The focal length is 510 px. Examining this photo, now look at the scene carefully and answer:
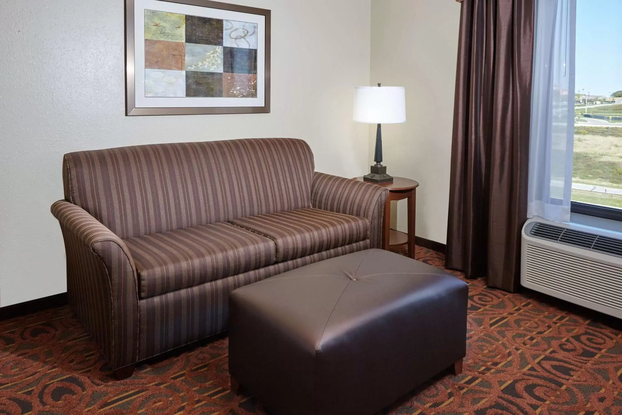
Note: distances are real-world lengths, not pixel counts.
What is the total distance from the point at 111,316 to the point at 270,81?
204 centimetres

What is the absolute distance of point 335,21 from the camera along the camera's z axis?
387 centimetres

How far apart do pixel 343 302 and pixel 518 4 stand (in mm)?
2098

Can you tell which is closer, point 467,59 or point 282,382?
point 282,382

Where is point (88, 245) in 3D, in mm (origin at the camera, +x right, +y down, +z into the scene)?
(-853, 144, 1970)

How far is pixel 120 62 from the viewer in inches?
114

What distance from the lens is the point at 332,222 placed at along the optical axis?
2.91m

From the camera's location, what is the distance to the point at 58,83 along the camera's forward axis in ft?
8.85

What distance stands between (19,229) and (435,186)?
2.71 metres

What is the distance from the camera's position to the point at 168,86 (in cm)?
309

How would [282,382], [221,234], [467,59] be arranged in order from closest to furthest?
[282,382], [221,234], [467,59]

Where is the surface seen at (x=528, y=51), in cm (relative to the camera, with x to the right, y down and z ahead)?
(121, -87, 287)

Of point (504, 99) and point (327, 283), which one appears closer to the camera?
point (327, 283)

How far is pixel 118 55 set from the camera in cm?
288

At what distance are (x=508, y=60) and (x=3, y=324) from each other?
3.11 m

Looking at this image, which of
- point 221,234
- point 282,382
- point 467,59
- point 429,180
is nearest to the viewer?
point 282,382

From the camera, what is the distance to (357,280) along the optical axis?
2051 millimetres

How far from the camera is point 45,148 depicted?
2.72 meters

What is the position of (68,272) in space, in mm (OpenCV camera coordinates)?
(-1232, 332, 2609)

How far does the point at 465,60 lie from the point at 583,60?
2.17ft

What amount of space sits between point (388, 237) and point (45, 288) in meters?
2.05

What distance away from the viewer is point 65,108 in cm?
275
